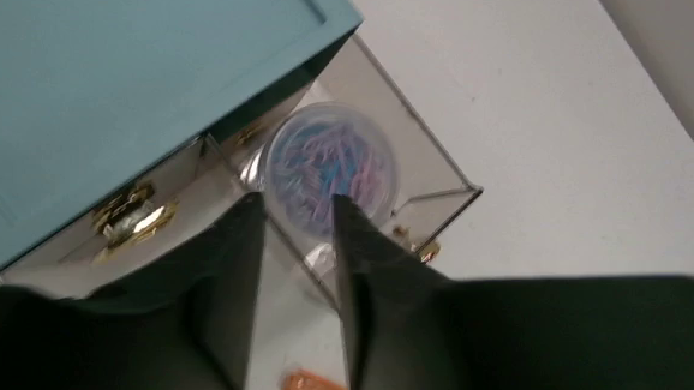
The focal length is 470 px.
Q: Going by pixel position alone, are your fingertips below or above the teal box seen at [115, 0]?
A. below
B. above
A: A
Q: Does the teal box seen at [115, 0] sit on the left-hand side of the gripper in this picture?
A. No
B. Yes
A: B
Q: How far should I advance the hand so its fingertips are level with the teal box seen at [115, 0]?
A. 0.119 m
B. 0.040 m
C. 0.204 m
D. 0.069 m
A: D
